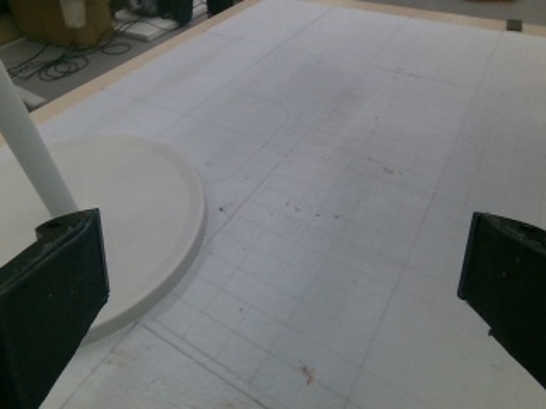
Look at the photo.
Operator: What's the depth to the point at column 289, row 351?
Robot: 216 millimeters
Operator: What's the depth to the point at column 255, row 239?
Robot: 275 millimeters
Operator: What's the depth to the point at column 475, row 241?
Robot: 82 millimeters
Operator: What's the depth to the point at column 113, row 370?
Robot: 206 millimeters
Operator: What's the depth to the point at column 224, row 106?
Robot: 408 millimeters
